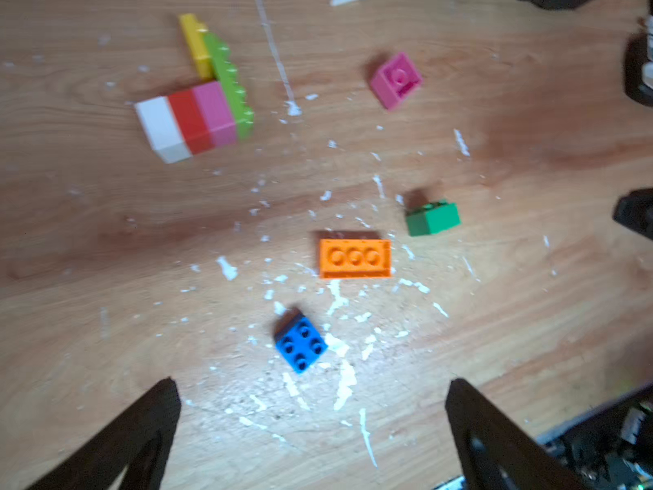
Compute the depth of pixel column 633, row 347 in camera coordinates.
Pixel column 633, row 347 sits about 34.5 cm away.

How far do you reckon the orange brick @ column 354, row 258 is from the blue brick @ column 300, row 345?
The distance is about 8.1 cm.

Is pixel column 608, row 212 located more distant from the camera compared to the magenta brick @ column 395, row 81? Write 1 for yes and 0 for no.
1

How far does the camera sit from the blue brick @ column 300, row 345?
About 21.5 cm from the camera.

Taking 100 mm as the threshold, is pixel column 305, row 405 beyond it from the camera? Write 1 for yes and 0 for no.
1

